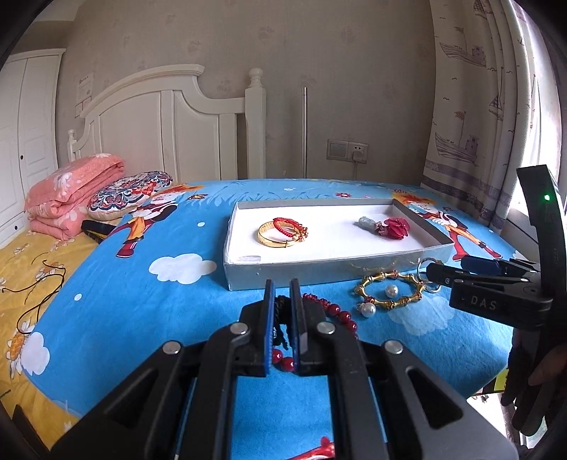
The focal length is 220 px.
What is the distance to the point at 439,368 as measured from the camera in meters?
0.119

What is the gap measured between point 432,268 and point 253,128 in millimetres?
835

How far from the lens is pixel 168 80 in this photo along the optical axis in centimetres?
75.1

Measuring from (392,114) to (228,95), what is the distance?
2.392ft

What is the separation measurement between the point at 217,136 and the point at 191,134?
13.6 centimetres

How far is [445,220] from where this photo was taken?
1.252 feet

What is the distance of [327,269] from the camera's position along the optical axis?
21.2 centimetres

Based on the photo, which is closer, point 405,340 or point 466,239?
point 405,340

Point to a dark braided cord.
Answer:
(282,320)

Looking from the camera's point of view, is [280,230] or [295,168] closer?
[280,230]

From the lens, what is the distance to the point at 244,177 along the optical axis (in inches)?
37.46

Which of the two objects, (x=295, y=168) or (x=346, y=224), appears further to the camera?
(x=295, y=168)

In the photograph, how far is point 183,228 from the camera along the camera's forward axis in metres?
0.337

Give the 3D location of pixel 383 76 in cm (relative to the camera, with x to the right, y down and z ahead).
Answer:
(43.8, -67.6, 69.2)

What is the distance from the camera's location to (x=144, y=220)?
35.7 centimetres

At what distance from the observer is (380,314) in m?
0.182

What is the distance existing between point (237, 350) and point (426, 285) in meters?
0.233

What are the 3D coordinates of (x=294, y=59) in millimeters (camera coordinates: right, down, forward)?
(51, -742, 719)
